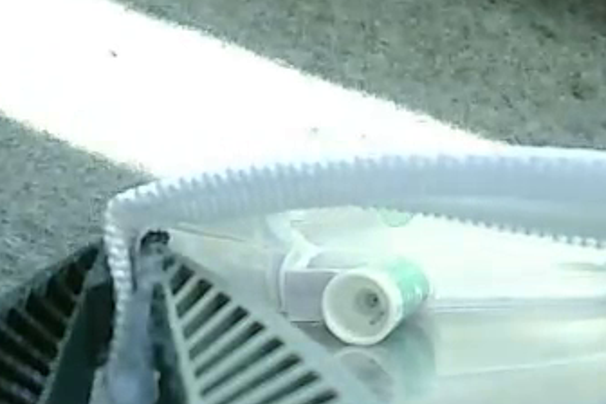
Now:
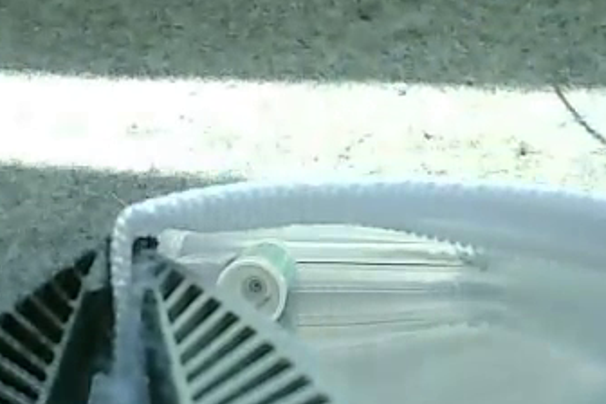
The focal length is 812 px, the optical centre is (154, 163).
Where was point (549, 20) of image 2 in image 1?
out of view
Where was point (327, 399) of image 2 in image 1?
on the gripper
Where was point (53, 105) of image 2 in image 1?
[238, 81]
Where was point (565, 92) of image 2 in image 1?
out of view
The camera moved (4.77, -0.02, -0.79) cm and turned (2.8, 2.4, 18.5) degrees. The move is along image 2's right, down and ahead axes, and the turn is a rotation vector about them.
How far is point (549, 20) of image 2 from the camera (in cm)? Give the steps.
Same point in image 1: out of view, so can't triangulate
Estimated depth ≈ 32.5 cm
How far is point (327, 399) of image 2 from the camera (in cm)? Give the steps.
Same point in image 1: it moves with the camera, so can't triangulate
Estimated depth ≈ 9.3 cm
